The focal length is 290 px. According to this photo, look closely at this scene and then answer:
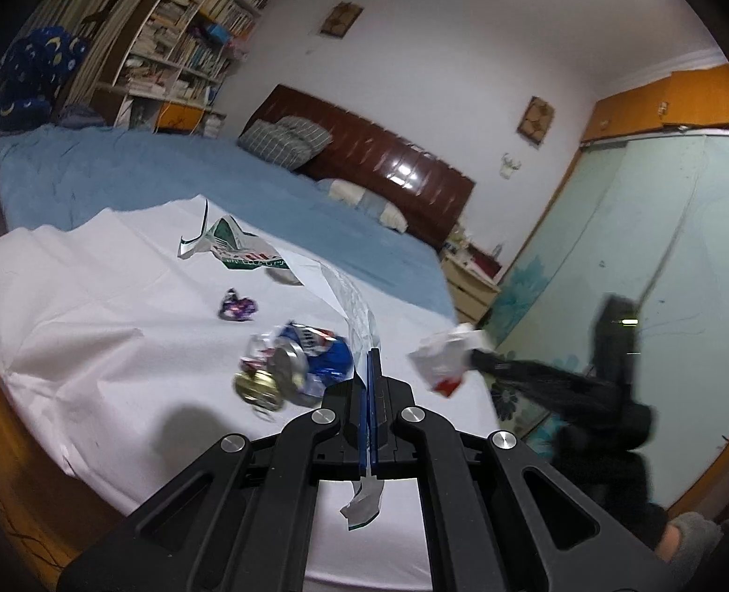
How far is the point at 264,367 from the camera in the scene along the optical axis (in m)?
0.293

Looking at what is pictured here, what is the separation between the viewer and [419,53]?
1847mm

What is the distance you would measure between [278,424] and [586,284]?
1.616 m

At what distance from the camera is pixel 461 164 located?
2143 mm

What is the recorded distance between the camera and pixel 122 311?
0.773 ft

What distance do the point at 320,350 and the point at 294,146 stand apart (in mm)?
1906

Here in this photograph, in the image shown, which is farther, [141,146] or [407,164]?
[407,164]

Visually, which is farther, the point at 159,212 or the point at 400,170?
the point at 400,170

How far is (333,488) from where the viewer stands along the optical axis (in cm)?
20.1

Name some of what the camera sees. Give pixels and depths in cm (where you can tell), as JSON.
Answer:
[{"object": "crushed blue can", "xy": [314, 360], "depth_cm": 32.4}, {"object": "blue blanket", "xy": [130, 174], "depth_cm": 57.6}, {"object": "sliding wardrobe", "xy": [646, 249]}, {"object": "white sheet", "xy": [107, 318]}, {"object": "gold wrapper", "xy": [256, 389], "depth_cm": 26.4}, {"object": "dark headboard", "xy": [389, 164], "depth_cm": 210.7}]

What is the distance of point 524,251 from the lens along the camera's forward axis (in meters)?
2.234

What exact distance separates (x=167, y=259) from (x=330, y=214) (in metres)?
0.991

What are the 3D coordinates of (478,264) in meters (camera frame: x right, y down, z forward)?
(0.932, -0.259, 2.223)

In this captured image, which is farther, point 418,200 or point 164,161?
point 418,200

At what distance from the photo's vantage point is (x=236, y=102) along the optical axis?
84.51 inches

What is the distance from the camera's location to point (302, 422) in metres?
0.078

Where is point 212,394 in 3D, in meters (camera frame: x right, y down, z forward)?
(-0.138, 0.090, 0.225)

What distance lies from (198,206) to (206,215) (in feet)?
0.185
